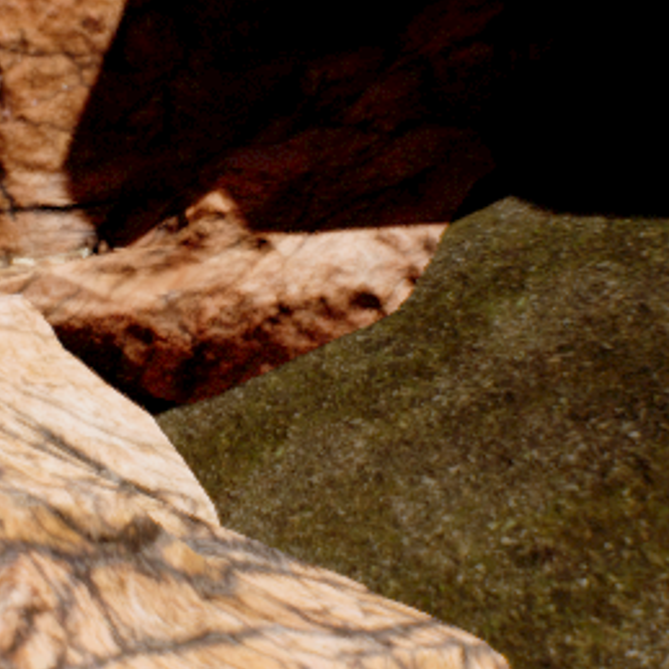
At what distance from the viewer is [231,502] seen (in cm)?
956

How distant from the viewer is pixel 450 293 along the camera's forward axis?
34.7 ft

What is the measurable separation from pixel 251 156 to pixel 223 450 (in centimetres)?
462

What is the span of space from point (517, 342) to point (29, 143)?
26.9 feet

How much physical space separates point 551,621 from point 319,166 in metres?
6.70

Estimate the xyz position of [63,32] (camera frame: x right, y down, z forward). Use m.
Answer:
(-4.64, -5.20, 13.13)

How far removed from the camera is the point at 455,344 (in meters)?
10.1

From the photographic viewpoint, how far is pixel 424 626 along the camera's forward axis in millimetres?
7651

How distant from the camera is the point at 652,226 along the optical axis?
1022cm

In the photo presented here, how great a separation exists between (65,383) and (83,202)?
4.05 m

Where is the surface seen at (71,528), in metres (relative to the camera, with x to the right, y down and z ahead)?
(-1.77, 1.27, 5.35)

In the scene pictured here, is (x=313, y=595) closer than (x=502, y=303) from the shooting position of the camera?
Yes

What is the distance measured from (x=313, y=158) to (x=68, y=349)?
4.52 m

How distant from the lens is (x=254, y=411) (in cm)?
1032

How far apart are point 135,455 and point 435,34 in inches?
324

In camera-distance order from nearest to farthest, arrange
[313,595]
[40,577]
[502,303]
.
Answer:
[40,577] < [313,595] < [502,303]

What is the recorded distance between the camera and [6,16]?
12.8 meters

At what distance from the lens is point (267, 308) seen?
10.8 meters

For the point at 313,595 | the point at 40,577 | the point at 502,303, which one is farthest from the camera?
the point at 502,303

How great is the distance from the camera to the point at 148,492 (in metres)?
9.09

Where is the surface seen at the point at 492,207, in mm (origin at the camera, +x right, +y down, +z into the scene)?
(1922, -1709, 11357)

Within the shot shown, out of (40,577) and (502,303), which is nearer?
(40,577)
